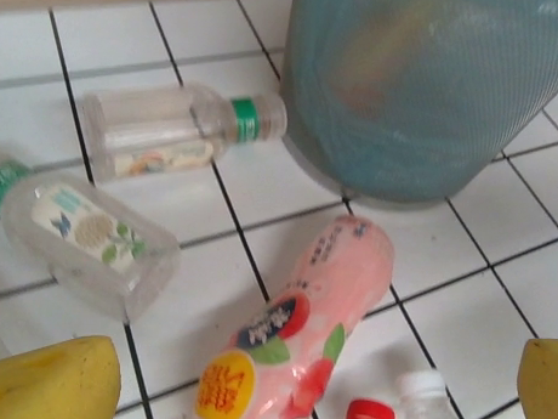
Measured at the fingertips, my distance to the pink bottle at (x=261, y=389) is 19 cm.
